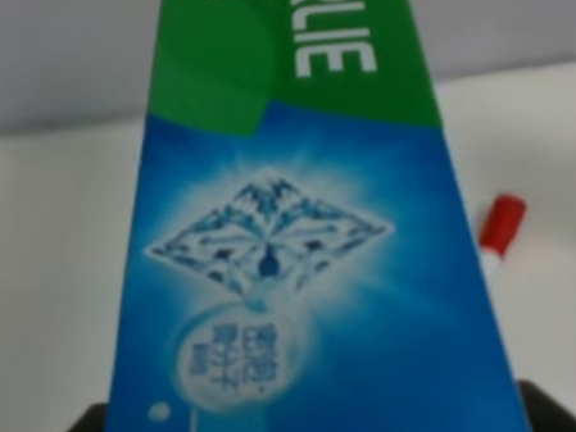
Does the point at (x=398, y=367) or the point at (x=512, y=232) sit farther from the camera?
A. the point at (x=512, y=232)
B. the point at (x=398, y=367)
A
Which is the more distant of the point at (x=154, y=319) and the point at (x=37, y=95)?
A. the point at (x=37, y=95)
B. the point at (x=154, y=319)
A
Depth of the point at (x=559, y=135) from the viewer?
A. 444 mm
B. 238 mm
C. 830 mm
A
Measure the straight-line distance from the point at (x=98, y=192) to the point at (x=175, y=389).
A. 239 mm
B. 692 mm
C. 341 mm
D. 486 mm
C
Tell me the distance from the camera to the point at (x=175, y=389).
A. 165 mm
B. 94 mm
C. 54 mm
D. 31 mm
B
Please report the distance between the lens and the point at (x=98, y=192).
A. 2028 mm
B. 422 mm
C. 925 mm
B
